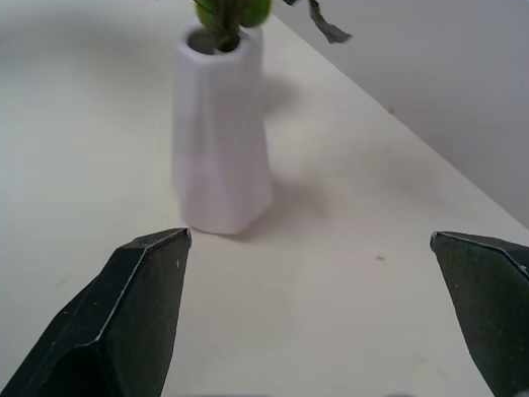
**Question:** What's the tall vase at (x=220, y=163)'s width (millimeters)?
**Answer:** Approximately 59 millimeters

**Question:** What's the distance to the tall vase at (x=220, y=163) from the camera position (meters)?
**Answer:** Approximately 0.262 meters

